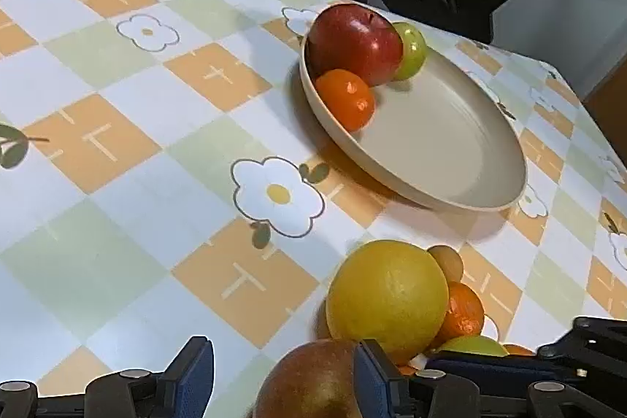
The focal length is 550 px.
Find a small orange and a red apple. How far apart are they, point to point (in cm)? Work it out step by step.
Small orange: at (347, 95), depth ≈ 33.7 cm
Red apple: at (351, 36), depth ≈ 34.4 cm
Difference in the image plane ≈ 4.3 cm
Depth difference = 34.4 − 33.7 = 0.7 cm
Straight-line distance = √(difference in the image plane² + depth difference²) = √(4.3² + 0.7²) = 4.4 cm
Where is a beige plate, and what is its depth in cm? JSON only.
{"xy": [436, 141], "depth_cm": 40.1}
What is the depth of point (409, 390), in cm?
10.9
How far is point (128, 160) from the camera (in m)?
0.276
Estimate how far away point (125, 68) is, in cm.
31.5
